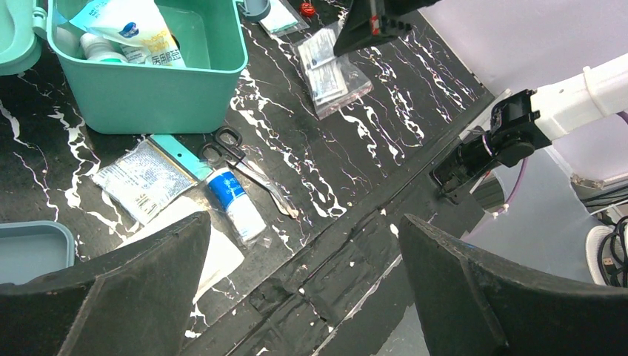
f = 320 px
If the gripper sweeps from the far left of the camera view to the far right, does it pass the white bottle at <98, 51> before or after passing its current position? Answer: before
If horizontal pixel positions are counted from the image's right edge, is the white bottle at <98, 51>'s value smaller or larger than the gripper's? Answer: larger
